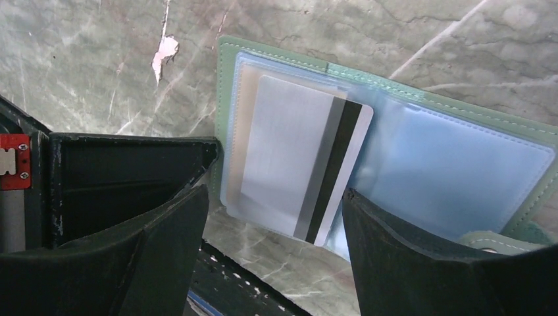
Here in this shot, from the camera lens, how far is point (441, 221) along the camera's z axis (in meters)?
0.140

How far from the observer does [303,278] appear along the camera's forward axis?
19.5 cm

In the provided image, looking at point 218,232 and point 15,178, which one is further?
point 218,232

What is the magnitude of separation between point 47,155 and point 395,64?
0.475ft

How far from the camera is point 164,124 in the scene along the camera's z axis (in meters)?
0.194

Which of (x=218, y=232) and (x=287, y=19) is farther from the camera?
(x=218, y=232)

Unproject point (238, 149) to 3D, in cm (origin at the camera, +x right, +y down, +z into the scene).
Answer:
(-2.7, -0.4, 16.9)

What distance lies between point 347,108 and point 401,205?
0.189 feet

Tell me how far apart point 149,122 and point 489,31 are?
196mm

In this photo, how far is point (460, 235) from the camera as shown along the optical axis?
138 millimetres

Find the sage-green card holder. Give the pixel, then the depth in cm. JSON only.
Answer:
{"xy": [460, 125], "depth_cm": 12.1}

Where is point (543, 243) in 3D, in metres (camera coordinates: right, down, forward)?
(0.115, 0.039, 0.125)

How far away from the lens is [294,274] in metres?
0.197

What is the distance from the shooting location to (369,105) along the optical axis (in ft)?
0.433

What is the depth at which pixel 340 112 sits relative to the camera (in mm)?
135

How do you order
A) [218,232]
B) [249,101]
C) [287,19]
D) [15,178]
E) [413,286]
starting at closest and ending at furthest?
[413,286] < [15,178] < [287,19] < [249,101] < [218,232]

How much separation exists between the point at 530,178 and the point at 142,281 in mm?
151

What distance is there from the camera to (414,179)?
13.8 cm
